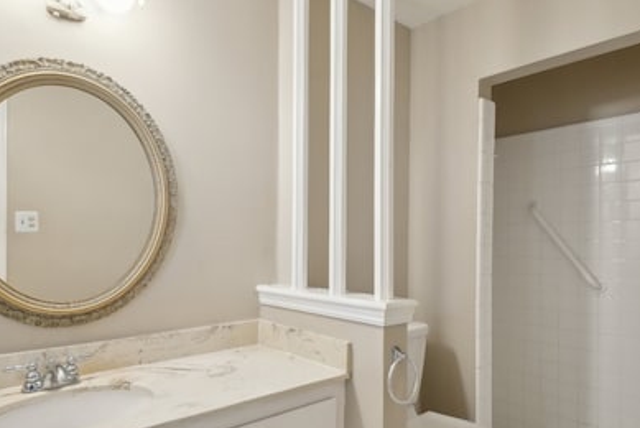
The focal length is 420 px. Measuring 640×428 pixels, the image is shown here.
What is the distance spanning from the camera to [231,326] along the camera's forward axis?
1.72 m

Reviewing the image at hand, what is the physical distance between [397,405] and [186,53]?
153cm

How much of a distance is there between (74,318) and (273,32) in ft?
4.70

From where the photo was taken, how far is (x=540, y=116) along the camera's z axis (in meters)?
2.63

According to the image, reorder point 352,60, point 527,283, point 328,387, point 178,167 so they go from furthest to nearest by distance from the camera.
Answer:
point 527,283 > point 352,60 > point 178,167 > point 328,387

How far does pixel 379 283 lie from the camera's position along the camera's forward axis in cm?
138

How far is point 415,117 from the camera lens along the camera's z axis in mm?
2389

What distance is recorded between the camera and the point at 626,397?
7.32 ft

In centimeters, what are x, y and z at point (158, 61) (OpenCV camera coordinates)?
(-60, -56, 164)

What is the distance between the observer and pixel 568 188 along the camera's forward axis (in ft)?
8.39

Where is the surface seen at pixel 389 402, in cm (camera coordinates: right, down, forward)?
(23, 62, 132)

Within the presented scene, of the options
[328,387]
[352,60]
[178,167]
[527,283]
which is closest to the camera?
[328,387]

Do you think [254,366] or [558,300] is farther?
[558,300]

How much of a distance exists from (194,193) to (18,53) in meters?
0.68

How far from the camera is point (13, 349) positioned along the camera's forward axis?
1294 mm

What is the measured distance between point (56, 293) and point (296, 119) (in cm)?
107

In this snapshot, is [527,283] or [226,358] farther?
[527,283]

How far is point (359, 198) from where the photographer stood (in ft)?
7.18

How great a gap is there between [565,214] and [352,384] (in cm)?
192

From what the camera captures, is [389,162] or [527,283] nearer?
[389,162]

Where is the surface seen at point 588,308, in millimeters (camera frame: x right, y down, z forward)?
(1623, 577, 2420)

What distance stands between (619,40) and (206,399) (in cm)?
201

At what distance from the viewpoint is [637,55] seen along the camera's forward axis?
7.05 feet
